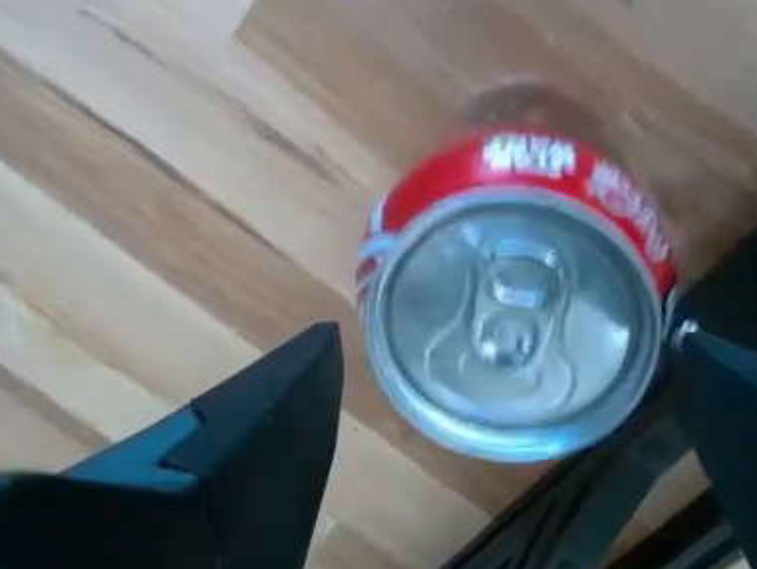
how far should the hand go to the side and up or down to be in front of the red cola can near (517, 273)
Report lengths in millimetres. You point straight at the red cola can near (517, 273) after moving 1mm left and 11mm up.
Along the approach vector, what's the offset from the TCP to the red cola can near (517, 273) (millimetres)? In the gripper's forward direction, the gap from the tips to the red cola can near (517, 273) measures 9mm.
